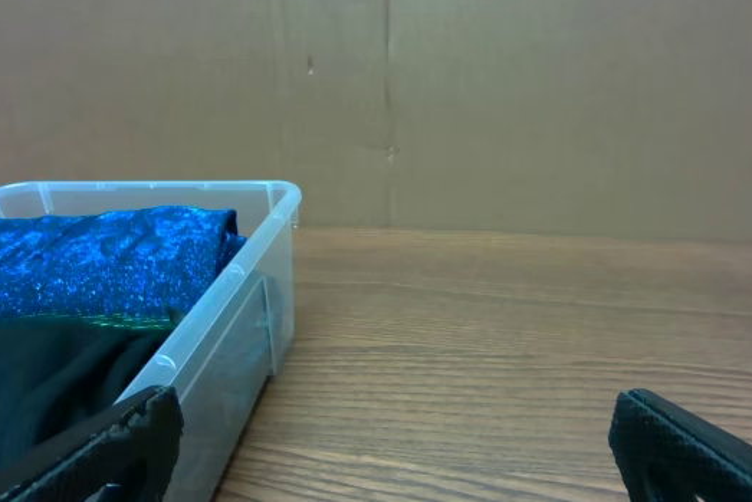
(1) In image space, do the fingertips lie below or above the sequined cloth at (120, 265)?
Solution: In the photo, the fingertips are below the sequined cloth at (120, 265).
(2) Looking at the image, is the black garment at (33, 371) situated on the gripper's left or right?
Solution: Going by the photo, left.
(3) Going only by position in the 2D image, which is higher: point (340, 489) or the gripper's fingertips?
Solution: The gripper's fingertips are higher in the 2D image.
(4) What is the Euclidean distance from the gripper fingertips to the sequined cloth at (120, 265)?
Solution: I'd put it at 28.4 cm.
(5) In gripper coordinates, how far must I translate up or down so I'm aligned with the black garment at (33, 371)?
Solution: Shift 5.9 cm down.
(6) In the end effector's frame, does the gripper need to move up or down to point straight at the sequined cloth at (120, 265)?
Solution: It's down in the gripper's frame.
